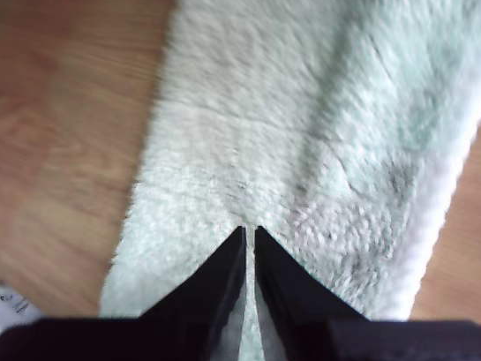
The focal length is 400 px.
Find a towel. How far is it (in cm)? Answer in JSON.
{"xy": [331, 68], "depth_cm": 15.9}
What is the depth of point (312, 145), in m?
0.159
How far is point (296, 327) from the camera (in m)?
0.072
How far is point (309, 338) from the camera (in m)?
0.064
